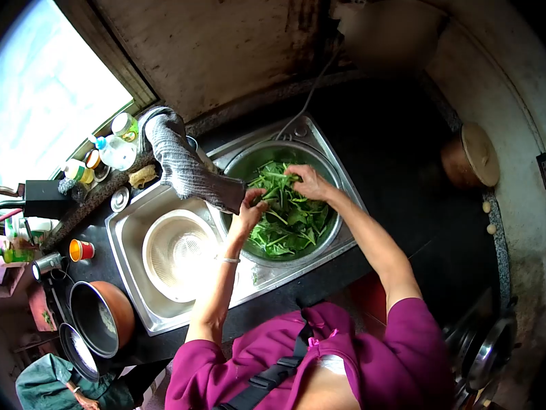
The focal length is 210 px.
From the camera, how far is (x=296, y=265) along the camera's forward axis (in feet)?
1.711

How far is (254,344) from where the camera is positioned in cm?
30.0

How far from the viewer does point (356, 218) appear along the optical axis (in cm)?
37.8

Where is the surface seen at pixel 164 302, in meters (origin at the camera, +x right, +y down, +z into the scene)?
(-0.354, 0.308, 0.558)

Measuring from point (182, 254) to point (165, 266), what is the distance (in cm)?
8.2

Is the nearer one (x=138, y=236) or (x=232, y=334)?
(x=232, y=334)

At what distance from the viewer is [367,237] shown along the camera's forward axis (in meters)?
0.361

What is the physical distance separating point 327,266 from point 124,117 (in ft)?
2.104

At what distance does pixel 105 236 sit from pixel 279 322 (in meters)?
0.610

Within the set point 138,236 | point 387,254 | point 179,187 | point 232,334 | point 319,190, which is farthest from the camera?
point 138,236

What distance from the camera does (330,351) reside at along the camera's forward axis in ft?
0.632

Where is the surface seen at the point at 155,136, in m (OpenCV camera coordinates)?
(-0.129, -0.077, 0.195)

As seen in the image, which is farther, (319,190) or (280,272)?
(280,272)

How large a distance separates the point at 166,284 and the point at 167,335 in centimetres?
19.0

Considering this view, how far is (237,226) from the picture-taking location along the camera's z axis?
0.423m

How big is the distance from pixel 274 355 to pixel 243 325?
255 mm

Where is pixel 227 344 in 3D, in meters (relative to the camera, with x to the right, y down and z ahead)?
(-0.143, 0.425, 0.526)

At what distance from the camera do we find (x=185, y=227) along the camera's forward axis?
0.717m

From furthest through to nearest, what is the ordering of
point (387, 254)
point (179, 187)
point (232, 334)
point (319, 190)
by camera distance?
1. point (232, 334)
2. point (319, 190)
3. point (387, 254)
4. point (179, 187)

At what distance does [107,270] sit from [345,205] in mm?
749

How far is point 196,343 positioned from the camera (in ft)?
0.876

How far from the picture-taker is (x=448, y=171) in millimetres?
536

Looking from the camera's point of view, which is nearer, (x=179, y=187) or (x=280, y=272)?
(x=179, y=187)
